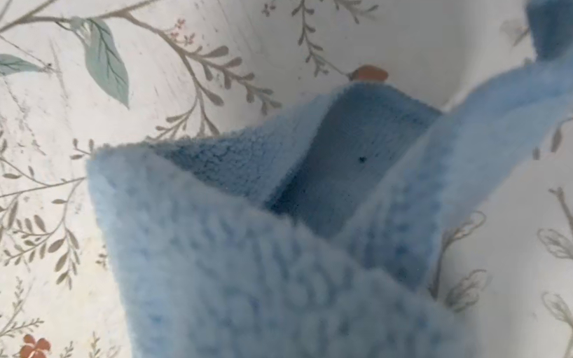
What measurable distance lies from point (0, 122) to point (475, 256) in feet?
0.615

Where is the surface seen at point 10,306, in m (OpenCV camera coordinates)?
(-0.115, 0.050, 0.188)

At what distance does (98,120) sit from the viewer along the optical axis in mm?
181

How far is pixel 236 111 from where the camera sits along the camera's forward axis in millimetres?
168

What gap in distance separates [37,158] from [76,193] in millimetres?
22

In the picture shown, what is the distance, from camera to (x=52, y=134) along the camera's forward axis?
0.185m

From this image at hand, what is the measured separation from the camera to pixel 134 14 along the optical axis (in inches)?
7.01

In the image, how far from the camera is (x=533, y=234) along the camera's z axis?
14.5 cm

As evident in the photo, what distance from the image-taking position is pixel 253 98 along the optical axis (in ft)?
0.546

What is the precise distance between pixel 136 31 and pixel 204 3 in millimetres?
28

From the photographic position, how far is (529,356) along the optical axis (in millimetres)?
144

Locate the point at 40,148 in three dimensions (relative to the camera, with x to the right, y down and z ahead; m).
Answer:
(-0.099, -0.011, 0.187)

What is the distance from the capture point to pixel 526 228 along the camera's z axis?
14.5 cm

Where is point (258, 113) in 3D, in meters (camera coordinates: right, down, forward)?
(-0.010, -0.021, 0.166)

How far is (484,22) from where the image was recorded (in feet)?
0.493

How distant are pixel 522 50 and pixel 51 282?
0.185 m

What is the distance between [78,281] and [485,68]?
0.534 feet
